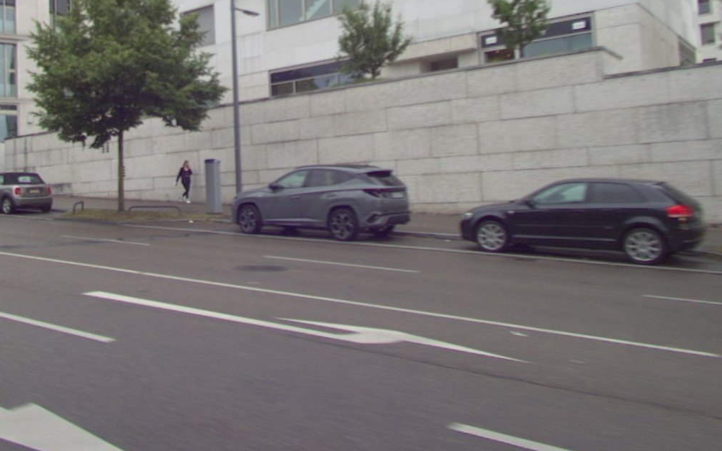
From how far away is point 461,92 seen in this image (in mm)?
22401

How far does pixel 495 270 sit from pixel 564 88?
10.3 m

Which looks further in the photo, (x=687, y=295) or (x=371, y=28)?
(x=371, y=28)

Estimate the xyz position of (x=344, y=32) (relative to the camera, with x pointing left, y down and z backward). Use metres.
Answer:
(0.69, -7.88, -29.93)

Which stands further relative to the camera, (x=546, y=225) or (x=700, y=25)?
(x=700, y=25)

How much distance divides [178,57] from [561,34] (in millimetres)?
13144

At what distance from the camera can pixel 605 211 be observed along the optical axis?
13.4 m

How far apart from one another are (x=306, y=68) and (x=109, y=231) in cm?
1541

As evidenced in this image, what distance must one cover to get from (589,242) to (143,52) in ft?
41.8

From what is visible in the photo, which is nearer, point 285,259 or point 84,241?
point 285,259

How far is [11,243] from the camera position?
14182 millimetres

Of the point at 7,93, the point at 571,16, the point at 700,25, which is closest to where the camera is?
the point at 571,16

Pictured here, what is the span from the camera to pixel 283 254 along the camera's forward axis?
1379cm

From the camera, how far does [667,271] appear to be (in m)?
12.8

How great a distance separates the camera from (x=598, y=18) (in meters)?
25.1

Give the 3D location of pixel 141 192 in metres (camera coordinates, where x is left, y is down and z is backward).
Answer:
(9.41, -1.33, -29.95)

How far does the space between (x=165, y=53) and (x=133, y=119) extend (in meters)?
3.93

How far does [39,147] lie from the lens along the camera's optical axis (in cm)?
3366

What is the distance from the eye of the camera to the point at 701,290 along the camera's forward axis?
34.6 feet

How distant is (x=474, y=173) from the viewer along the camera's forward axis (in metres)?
22.3

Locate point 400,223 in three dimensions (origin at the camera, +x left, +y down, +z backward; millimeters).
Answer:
(-817, -64, -16233)

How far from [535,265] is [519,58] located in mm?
14917

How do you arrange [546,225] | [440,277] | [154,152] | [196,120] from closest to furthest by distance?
[440,277]
[546,225]
[196,120]
[154,152]
